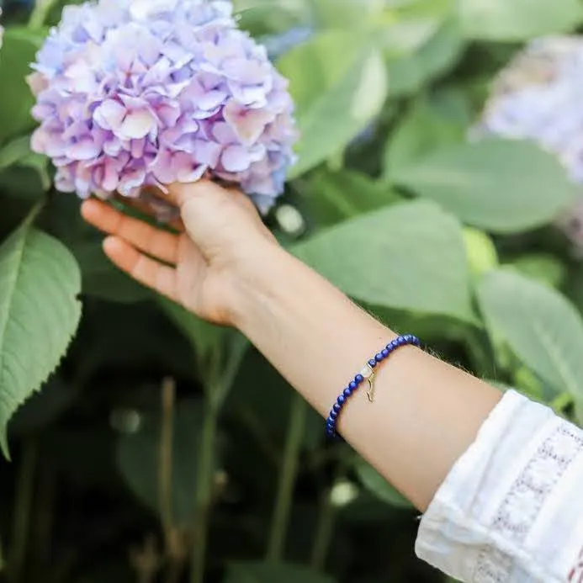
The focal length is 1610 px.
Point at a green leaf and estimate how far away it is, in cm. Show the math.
Position in the image: (492, 183)
Edge pixels: (394, 172), (578, 193)
Apparent size = sqrt((578 - 394)^2 + (193 - 172)^2) = 185 px
Actual size: about 12.7 cm
Distance = focal length * actual size / apparent size = 1610 * 12.7 / 185 = 110.5 cm
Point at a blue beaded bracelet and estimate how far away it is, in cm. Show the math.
Position in the image: (364, 377)
Edge pixels: (325, 431), (405, 334)
Apparent size = sqrt((405 - 325)^2 + (431 - 334)^2) = 126 px
Actual size: about 6.1 cm
Distance = focal length * actual size / apparent size = 1610 * 6.1 / 126 = 77.9 cm
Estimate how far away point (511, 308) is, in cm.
96.1
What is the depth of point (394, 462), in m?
0.764
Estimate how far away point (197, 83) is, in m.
0.824
